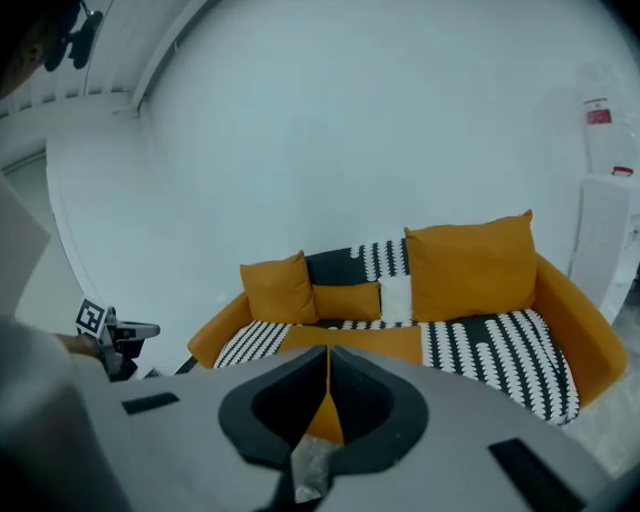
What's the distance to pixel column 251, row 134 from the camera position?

about 78 cm

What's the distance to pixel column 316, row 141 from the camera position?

about 69 cm

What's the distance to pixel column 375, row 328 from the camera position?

about 66 cm

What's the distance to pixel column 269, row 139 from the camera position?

about 76 cm

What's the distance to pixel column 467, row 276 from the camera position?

about 44 cm

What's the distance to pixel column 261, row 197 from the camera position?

about 93 cm

